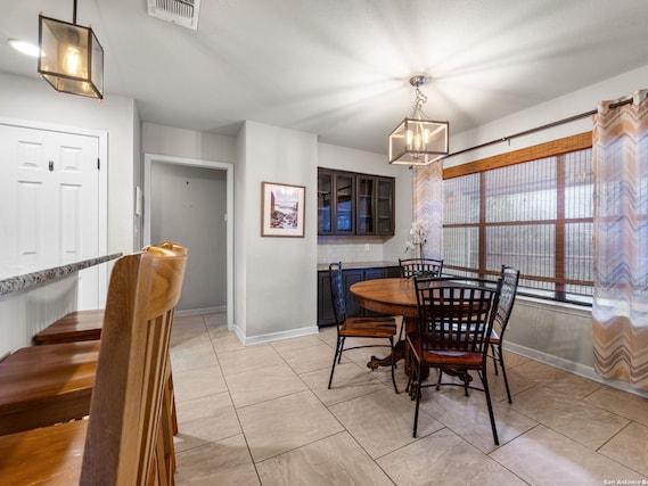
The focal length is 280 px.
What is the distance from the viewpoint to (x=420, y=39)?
1.90 m

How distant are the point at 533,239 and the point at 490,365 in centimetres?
138

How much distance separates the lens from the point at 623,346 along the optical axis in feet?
6.99

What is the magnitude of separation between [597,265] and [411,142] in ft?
6.22

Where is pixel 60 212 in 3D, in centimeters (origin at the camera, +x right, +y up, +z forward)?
(-233, 27, 263)

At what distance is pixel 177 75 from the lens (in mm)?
2440

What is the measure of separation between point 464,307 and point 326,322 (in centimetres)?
244

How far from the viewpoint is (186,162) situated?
11.8ft

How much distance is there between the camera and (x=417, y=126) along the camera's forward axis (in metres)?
2.26

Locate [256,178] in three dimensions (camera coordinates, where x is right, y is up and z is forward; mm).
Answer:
(-782, 767, 3382)

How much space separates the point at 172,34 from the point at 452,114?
2706 mm

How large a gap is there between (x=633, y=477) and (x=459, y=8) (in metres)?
2.73

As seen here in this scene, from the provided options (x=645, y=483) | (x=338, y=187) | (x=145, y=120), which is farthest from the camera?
(x=338, y=187)

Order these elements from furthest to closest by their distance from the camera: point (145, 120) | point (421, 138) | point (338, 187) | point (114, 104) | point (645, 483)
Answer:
point (338, 187), point (145, 120), point (114, 104), point (421, 138), point (645, 483)

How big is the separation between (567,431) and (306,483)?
65.3 inches

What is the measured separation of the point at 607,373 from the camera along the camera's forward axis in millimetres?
2192

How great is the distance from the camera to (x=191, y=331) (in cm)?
382

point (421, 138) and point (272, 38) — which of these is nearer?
point (272, 38)

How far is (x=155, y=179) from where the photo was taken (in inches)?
172

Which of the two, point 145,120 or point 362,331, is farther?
point 145,120

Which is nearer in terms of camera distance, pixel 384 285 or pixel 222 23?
pixel 222 23

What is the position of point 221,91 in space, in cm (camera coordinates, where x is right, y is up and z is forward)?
(-94, 141, 267)

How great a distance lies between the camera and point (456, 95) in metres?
2.65
